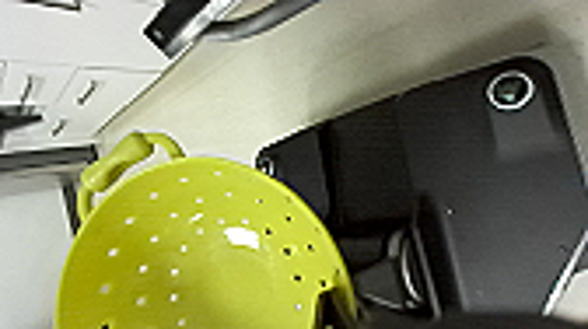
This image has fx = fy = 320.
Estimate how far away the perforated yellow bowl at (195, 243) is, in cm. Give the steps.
Physical size ≈ 12.8 cm
Edge pixels: (75, 243), (330, 243)
Apparent size = 330 - 75 = 255 px
Distance = focal length × physical size / apparent size = 320 × 12.8 / 255 = 16.1 cm
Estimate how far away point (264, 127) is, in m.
1.223
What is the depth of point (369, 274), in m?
0.466
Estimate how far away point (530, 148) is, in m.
0.448
